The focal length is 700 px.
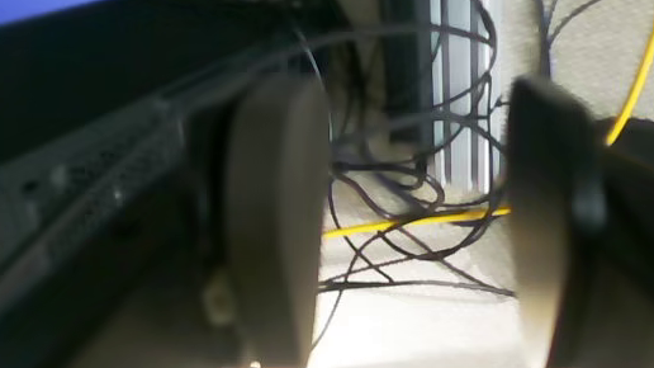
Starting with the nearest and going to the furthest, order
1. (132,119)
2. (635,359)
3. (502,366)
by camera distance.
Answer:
(635,359) → (132,119) → (502,366)

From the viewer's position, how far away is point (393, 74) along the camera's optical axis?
72.0 cm

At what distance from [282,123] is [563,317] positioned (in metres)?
0.05

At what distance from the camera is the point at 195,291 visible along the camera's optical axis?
0.09 m

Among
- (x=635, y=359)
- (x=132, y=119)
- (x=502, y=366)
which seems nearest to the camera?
(x=635, y=359)

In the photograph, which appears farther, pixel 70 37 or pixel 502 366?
pixel 502 366

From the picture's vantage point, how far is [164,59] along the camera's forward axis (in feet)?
1.99

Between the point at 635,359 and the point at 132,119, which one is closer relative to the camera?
the point at 635,359

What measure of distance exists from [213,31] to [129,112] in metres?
0.18

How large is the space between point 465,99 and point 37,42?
15.52 inches

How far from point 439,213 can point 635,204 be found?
70.0 centimetres

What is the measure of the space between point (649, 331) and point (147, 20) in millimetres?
660

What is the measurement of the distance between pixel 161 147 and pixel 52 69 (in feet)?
0.34

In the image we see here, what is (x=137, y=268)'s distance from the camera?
0.08 meters

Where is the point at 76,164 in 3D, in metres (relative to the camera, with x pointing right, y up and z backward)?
(-0.167, 0.014, -0.496)

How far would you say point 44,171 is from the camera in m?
0.48

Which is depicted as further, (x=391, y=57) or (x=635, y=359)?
(x=391, y=57)

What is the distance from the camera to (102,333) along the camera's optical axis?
7.2 cm

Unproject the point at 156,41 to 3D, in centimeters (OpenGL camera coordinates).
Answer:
(-14.9, 12.8, -63.9)

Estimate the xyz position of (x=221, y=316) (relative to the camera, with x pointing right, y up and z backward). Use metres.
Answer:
(-0.014, -0.018, -0.097)

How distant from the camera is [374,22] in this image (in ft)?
2.37

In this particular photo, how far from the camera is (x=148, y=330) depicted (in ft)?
0.27

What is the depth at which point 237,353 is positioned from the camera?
0.329 ft
